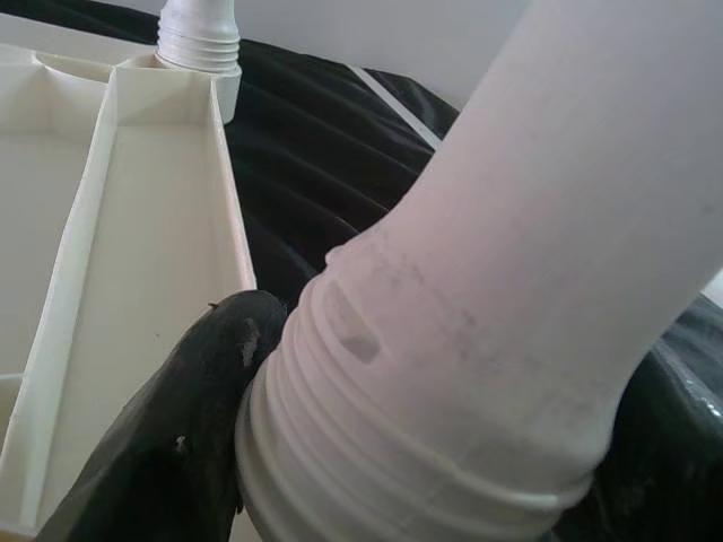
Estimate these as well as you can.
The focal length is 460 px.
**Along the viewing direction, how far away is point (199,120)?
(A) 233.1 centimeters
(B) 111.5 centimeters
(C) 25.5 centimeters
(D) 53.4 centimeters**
(C) 25.5 centimeters

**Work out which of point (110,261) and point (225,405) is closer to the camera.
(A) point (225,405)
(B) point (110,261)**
(A) point (225,405)

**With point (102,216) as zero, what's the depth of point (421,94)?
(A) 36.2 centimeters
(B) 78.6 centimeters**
(A) 36.2 centimeters

